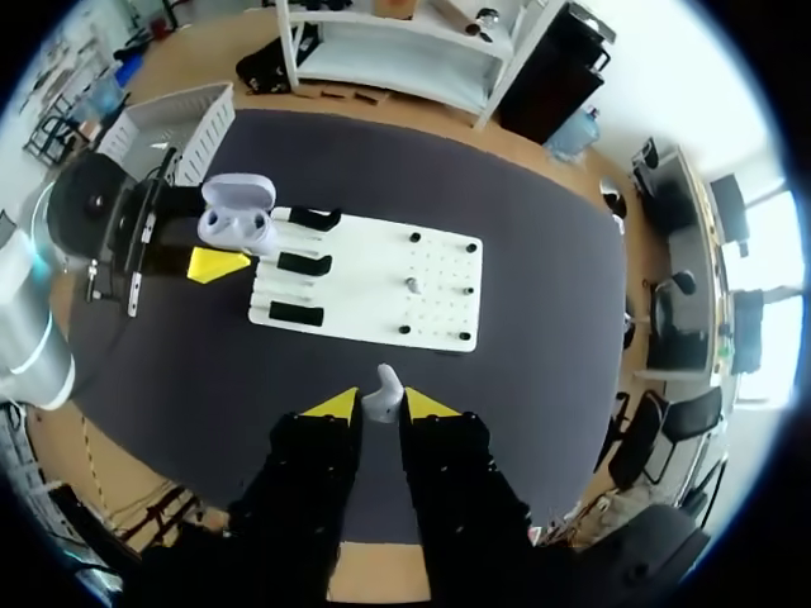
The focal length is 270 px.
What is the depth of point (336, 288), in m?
0.328
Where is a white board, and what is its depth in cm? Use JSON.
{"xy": [364, 297], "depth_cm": 33.1}
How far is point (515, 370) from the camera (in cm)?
35.0
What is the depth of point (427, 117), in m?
1.274
